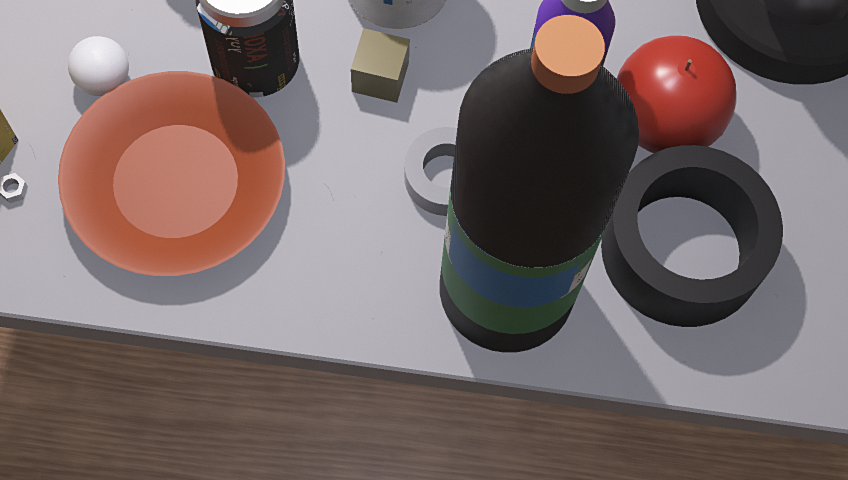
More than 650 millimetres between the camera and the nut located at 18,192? Yes.
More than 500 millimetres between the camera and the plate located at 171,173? Yes.
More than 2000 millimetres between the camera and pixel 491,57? No.
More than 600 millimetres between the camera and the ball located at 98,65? Yes.
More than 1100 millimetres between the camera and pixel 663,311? No.
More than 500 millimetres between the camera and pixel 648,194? Yes.
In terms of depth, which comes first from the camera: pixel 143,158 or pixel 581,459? Pixel 143,158.
